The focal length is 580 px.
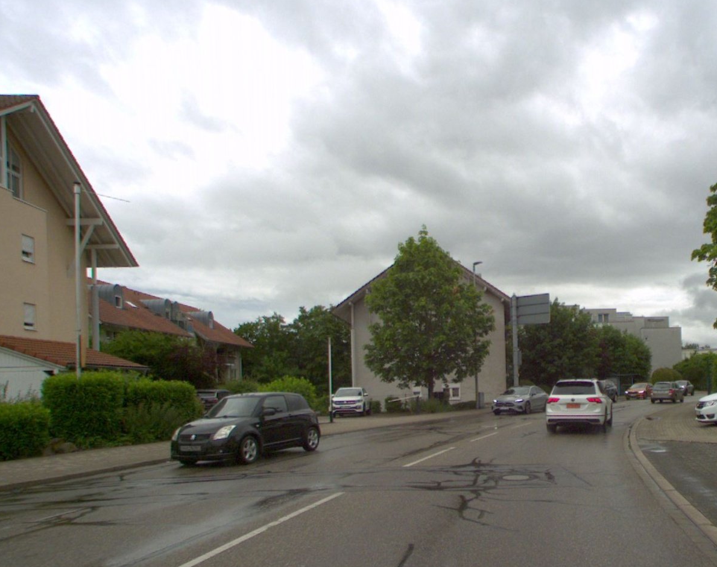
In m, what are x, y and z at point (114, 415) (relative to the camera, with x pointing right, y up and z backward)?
(-6.44, -3.65, -17.19)

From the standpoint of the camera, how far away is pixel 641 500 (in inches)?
263

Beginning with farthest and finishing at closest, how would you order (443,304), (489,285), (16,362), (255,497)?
(489,285)
(443,304)
(16,362)
(255,497)

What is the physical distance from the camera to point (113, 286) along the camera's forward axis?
5387 cm

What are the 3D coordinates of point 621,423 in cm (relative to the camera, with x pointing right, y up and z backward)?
(952, -485, -1930)

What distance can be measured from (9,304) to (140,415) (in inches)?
454

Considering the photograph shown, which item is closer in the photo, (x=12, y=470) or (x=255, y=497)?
(x=255, y=497)

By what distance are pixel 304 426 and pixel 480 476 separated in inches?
228

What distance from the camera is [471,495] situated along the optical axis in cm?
754

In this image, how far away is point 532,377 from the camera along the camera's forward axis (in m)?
50.6

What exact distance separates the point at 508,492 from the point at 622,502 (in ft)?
5.22

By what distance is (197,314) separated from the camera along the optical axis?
238 ft

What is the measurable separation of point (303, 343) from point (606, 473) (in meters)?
74.3

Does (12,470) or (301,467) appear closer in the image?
(301,467)

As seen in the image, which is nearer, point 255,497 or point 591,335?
point 255,497

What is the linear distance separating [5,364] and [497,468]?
16.5 meters

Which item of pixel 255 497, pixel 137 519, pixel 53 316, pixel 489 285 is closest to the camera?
pixel 137 519

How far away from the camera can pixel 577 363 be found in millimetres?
47303

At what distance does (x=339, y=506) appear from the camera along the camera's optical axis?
7.06 m

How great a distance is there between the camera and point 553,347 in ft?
157

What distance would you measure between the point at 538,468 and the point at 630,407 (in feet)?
78.6

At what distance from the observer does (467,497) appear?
7331 mm

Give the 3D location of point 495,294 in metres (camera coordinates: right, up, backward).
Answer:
(10.95, -0.76, -45.11)
